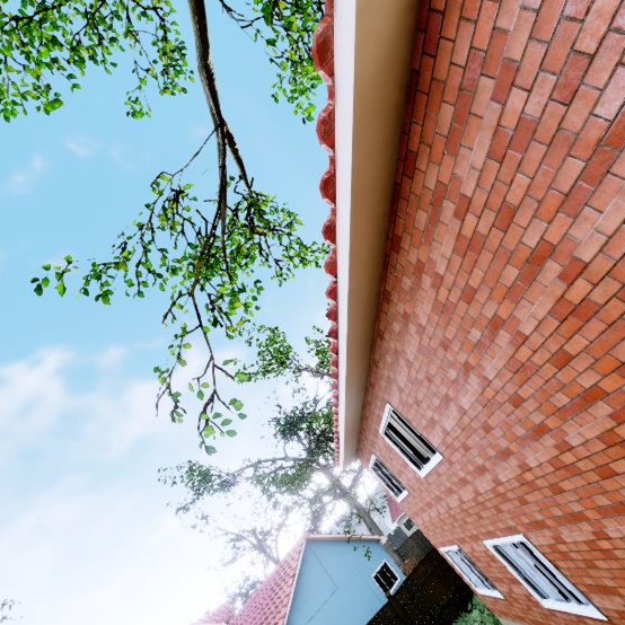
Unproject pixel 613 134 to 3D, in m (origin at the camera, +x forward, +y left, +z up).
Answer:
(2.01, -1.72, 1.01)

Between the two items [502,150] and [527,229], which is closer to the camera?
[502,150]

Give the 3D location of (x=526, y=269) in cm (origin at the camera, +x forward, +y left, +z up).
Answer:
(295, -179, 36)

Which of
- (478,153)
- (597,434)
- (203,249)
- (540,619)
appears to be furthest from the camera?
(540,619)

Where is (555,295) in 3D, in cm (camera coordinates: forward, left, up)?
(286, -198, 14)

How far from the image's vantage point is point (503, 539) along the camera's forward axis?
6.43 meters

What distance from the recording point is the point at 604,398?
9.98ft

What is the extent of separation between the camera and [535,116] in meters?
2.27

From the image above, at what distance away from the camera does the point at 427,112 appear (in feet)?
9.44

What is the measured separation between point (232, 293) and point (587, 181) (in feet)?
22.9

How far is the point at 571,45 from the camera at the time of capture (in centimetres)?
194

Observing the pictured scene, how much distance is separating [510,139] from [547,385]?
237 cm

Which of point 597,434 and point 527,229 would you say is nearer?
point 527,229

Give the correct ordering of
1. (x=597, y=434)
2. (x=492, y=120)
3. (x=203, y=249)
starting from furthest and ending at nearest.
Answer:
(x=203, y=249)
(x=597, y=434)
(x=492, y=120)

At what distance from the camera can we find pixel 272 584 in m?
20.9

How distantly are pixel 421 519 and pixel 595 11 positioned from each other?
11667 millimetres

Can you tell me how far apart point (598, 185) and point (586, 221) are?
0.26 m

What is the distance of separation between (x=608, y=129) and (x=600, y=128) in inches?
1.6

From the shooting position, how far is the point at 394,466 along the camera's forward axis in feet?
31.3

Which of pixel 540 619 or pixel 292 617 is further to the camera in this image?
pixel 292 617

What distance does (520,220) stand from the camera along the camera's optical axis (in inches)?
108

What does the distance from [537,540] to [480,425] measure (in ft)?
7.78

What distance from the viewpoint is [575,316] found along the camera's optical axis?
2.82m
